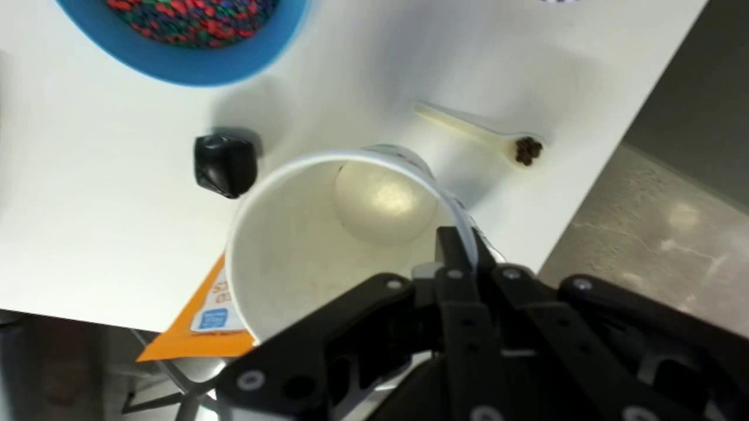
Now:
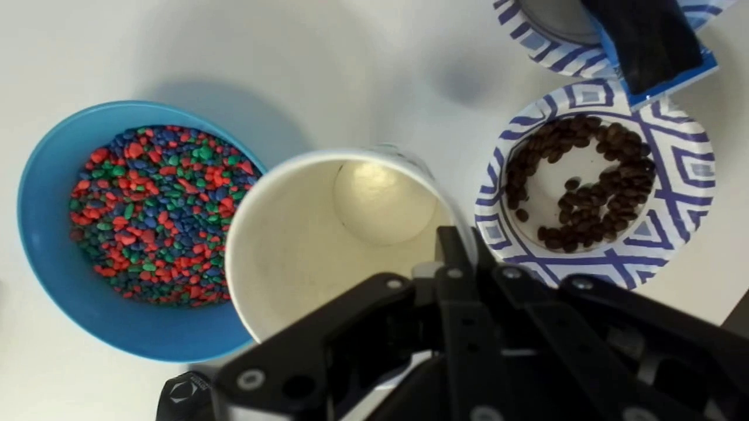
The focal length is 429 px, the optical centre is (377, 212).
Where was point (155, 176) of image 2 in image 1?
out of view
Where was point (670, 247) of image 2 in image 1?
out of view
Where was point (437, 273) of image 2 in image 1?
on the gripper
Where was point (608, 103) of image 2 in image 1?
out of view
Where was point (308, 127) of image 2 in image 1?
out of view
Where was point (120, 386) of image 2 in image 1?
[148, 159]
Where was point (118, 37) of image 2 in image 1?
out of view
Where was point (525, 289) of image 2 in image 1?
on the gripper
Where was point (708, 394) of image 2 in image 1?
on the gripper
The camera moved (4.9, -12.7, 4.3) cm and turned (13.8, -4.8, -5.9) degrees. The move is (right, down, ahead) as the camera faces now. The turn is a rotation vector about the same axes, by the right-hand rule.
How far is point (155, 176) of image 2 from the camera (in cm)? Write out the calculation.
In image 1: out of view, so can't triangulate
Depth by eye ≈ 28.3 cm
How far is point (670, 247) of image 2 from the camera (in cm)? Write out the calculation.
In image 1: out of view, so can't triangulate
Depth by eye ≈ 28.4 cm
